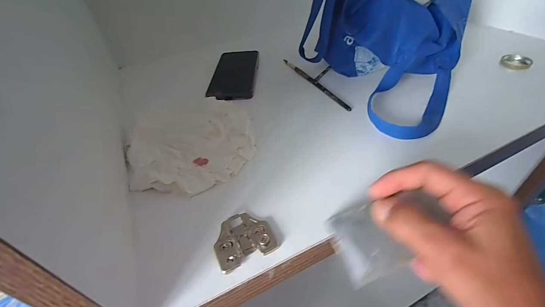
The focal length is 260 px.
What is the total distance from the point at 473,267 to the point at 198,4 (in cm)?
80.9

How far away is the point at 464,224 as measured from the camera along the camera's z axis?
178 millimetres

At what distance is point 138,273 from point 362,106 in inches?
13.24

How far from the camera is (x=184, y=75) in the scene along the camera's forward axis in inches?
27.85

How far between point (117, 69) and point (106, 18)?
0.323 ft

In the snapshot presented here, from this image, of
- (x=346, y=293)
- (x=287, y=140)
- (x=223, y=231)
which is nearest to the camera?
(x=223, y=231)

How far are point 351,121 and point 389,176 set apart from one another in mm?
160

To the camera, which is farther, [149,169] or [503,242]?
[149,169]

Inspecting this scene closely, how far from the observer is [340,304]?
0.73 m

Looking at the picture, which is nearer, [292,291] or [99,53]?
[99,53]

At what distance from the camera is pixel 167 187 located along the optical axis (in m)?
0.29

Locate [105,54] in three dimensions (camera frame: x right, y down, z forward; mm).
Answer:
(-334, -198, 526)

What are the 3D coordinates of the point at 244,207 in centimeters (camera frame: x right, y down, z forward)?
(-2.9, 5.6, 27.2)

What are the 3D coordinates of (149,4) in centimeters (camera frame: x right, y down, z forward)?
(-29.7, -35.9, 63.6)

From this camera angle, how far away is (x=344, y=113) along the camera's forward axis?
37.5 centimetres

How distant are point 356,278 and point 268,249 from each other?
76 millimetres

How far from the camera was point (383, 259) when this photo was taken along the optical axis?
0.686ft

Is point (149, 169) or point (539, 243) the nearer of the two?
point (149, 169)

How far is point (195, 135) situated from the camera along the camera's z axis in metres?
0.34

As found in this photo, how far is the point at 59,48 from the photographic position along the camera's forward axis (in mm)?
420

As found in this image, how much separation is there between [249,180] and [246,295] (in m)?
0.12

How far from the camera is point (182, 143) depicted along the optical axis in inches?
13.19

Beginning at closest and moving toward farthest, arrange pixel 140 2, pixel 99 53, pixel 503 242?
pixel 503 242 → pixel 99 53 → pixel 140 2
